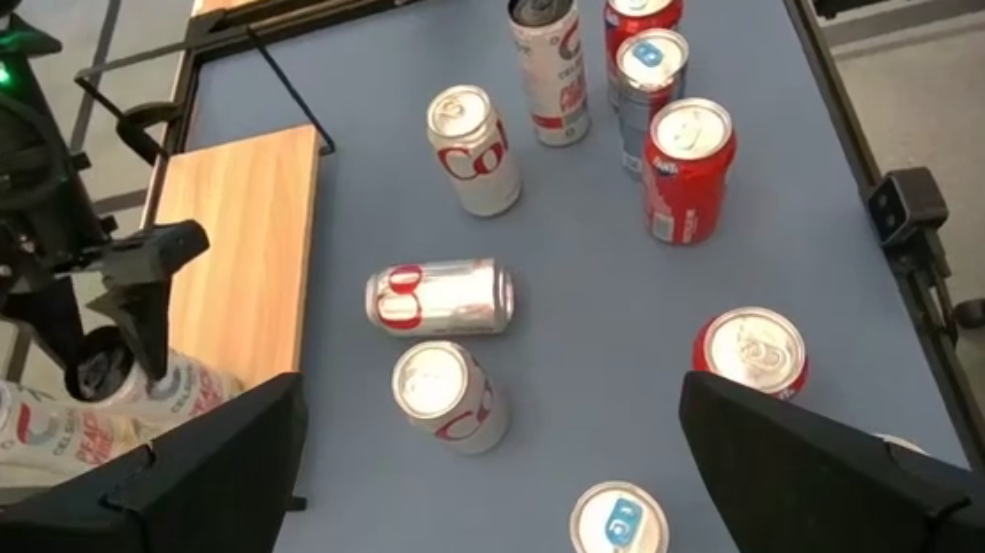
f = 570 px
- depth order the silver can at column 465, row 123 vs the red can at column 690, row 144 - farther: the silver can
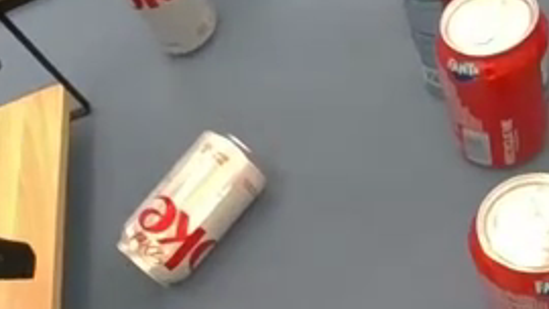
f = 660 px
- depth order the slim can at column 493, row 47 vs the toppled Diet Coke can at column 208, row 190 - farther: the toppled Diet Coke can
